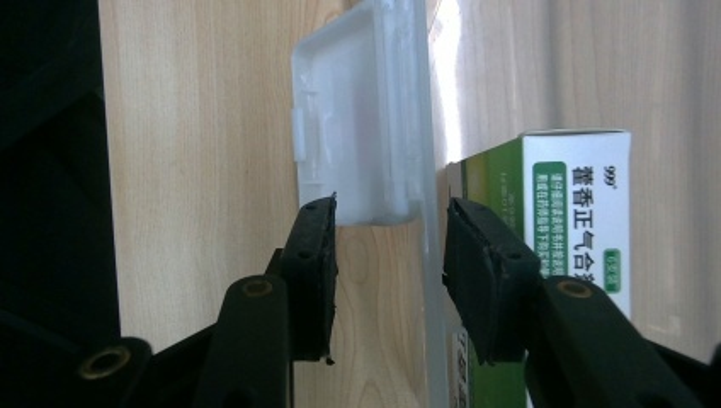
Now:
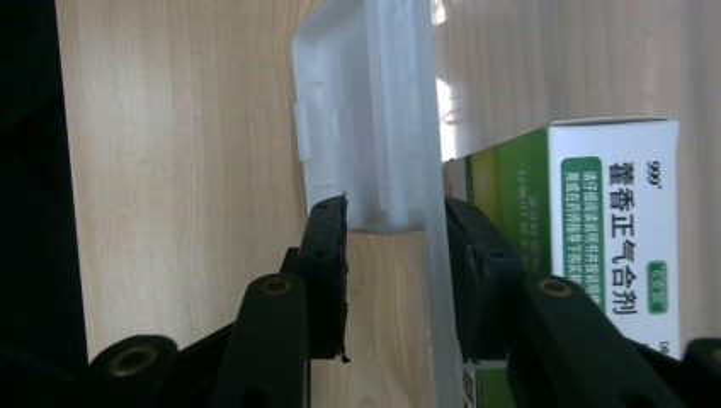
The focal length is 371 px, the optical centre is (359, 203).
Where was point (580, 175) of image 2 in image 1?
[548, 177]
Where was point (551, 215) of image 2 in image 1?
[524, 209]
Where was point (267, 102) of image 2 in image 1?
[284, 110]
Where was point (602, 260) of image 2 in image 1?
[566, 248]
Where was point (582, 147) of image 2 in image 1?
[550, 153]
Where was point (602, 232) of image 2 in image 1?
[566, 224]
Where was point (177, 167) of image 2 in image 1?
[203, 167]
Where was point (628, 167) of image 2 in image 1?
[588, 170]
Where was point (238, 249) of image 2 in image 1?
[257, 242]
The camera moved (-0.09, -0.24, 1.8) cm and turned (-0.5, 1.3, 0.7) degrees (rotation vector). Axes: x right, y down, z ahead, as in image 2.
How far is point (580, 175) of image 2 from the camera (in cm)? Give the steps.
Same point in image 1: (548, 177)
Lens distortion: small
Corrected for the turn = (548, 177) rotated by (0.5, -1.3, -0.7) degrees = (537, 172)
Parallax in x = 537 - 580 = -43 px
Pixels from centre = 537 - 359 = 178 px
Depth = (focal length × move right - pixels from centre × move ahead) / parallax = (371 × (-0.09) - 178 × 1.8) / (-43) = (-33.39 - 320.4) / (-43) = -353.79 / (-43) = 8.2 cm
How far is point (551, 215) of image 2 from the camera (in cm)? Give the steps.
Same point in image 1: (524, 209)
Lens distortion: small
Corrected for the turn = (524, 209) rotated by (0.5, -1.3, -0.7) degrees = (514, 204)
Parallax in x = 514 - 551 = -37 px
Pixels from centre = 514 - 359 = 155 px
Depth = (focal length × move right - pixels from centre × move ahead) / parallax = (371 × (-0.09) - 155 × 1.8) / (-37) = (-33.39 - 279) / (-37) = -312.39 / (-37) = 8.4 cm
